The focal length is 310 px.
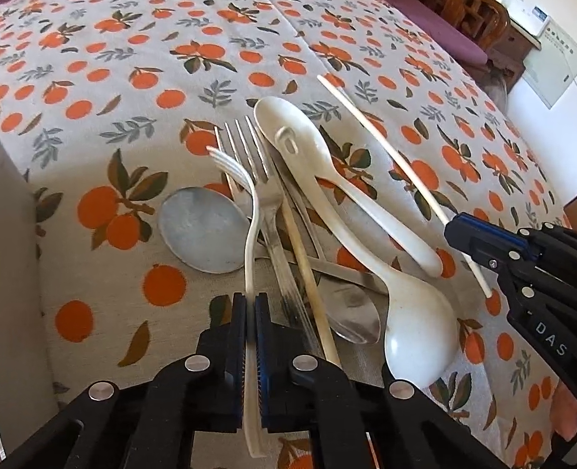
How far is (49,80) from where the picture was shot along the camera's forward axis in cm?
17.9

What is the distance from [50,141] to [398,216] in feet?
0.788

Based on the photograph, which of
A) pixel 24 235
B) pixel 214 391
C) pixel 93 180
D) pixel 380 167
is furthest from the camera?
pixel 380 167

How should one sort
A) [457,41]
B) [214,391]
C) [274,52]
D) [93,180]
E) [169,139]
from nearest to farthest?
[214,391], [93,180], [169,139], [274,52], [457,41]

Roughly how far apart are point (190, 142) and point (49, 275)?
0.381ft

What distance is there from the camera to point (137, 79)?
199 mm

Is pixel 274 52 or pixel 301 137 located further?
pixel 274 52

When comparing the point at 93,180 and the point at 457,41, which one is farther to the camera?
the point at 457,41

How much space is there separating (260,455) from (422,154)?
0.786ft

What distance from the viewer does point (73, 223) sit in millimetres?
137

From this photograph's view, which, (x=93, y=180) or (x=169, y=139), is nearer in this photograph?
(x=93, y=180)

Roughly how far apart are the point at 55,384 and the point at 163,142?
6.00 inches

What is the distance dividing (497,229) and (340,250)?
0.324 ft

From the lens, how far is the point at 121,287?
0.131 m

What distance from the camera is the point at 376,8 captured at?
16.93 inches

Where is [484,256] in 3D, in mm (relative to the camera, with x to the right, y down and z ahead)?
(112, 13, 149)

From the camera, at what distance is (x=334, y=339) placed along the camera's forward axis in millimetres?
147

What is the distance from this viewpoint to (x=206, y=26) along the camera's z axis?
10.16 inches

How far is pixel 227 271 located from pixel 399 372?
100 mm

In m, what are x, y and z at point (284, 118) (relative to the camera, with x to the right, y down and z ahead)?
(-0.001, -0.073, 0.184)

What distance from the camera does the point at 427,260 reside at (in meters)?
0.177

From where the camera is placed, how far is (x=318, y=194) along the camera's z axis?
184 millimetres

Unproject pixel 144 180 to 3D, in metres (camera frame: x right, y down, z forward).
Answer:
(-0.082, -0.031, 0.161)
